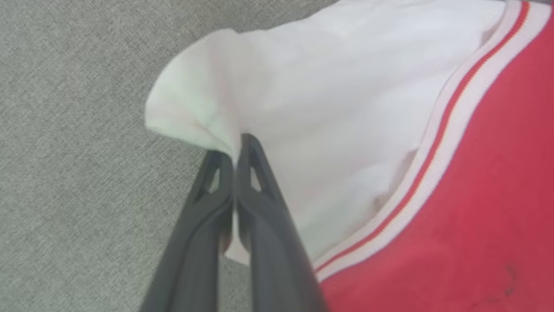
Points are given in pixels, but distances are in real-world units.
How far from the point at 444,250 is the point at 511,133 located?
0.06 metres

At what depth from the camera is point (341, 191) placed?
0.520 feet

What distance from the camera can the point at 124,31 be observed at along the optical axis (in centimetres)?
16.0

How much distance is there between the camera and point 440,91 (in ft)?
0.52

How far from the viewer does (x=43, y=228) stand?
168mm

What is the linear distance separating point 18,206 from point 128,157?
0.210 feet

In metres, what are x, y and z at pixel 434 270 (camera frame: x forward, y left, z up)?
(0.167, -0.070, -0.051)

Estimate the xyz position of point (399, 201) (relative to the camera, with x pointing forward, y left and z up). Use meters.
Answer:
(0.161, -0.053, -0.019)

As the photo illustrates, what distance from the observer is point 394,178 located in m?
0.16

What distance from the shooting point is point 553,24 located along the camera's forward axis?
0.519 feet

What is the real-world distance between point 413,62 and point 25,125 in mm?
188

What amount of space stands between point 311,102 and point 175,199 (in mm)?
77

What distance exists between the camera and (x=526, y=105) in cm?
15.9

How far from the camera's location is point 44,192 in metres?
0.17

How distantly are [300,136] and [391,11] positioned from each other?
6.9 cm

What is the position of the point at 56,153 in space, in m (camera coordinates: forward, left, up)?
(0.165, 0.108, 0.001)

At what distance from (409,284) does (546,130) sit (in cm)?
9.0

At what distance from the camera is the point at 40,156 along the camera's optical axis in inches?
6.51
